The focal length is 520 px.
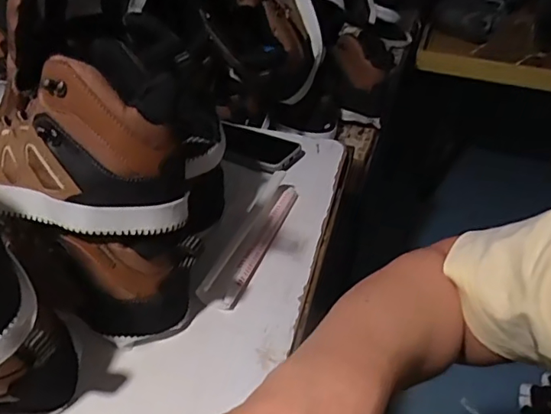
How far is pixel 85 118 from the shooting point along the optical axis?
36.7 centimetres

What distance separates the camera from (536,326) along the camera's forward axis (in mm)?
297

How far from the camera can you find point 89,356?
43.9cm

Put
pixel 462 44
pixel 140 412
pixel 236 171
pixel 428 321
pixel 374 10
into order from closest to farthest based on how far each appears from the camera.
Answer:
pixel 428 321
pixel 140 412
pixel 236 171
pixel 374 10
pixel 462 44

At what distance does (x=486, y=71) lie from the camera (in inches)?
65.38

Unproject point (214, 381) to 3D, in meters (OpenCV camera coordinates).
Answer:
(-0.054, 0.153, 0.447)

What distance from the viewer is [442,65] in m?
1.661

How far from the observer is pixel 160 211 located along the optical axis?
39.6 cm

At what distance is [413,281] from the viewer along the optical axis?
1.082ft

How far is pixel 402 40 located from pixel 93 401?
1256 mm

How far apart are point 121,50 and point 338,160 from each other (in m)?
0.412

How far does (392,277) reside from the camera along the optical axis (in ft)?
1.099

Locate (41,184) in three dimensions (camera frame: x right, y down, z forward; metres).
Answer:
(-0.178, -0.016, 0.390)

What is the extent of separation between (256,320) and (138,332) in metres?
0.114

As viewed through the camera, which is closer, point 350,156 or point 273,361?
point 273,361

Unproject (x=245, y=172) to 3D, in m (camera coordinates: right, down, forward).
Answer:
(-0.042, -0.046, 0.725)

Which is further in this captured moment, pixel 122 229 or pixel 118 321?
pixel 118 321

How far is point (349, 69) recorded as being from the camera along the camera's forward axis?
0.941m

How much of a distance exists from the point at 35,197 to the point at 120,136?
88 mm

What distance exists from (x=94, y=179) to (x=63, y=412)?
190 millimetres

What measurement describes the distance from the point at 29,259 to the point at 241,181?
332 millimetres

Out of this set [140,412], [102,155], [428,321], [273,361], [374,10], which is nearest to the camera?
[428,321]
